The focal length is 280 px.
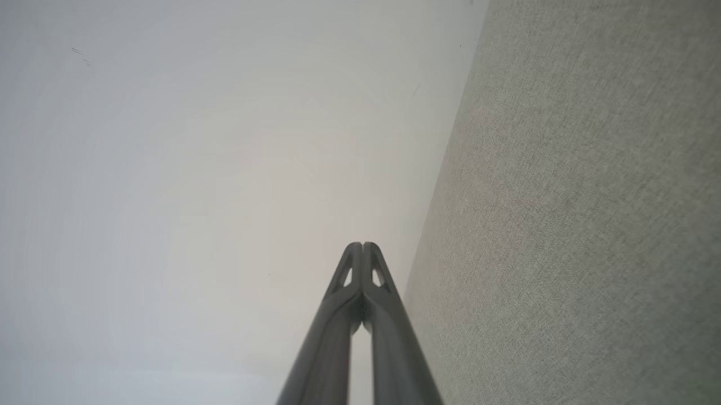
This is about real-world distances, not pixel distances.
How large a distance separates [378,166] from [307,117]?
172 mm

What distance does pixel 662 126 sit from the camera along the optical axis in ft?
0.367

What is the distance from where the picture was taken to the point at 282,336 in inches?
31.70

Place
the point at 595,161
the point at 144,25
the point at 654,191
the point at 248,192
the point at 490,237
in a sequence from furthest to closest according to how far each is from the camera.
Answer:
the point at 248,192 → the point at 144,25 → the point at 490,237 → the point at 595,161 → the point at 654,191

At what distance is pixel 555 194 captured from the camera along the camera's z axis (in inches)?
6.60

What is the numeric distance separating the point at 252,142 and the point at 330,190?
186mm

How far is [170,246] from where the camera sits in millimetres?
652

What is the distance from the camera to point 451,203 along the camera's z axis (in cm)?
32.2

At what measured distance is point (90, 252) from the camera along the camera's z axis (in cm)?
63.0

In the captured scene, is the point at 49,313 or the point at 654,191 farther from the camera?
the point at 49,313

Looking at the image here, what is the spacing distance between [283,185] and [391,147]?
0.800 feet

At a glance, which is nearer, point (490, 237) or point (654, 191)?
point (654, 191)

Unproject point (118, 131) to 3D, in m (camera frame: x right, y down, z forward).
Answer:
(-0.461, -0.138, 0.524)

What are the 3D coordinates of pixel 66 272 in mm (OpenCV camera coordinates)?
(-705, 168, 651)

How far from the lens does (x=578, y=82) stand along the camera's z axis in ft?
0.514

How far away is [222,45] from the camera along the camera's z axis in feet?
1.560

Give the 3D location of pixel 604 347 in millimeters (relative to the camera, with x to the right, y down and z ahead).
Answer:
(119, 70, 131)

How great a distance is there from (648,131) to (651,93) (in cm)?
1.7

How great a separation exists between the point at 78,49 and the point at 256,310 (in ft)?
2.192

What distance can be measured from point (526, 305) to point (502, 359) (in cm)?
5.4

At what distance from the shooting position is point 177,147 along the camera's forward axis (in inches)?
21.61

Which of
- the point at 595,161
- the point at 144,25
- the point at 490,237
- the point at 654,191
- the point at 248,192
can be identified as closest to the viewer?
the point at 654,191
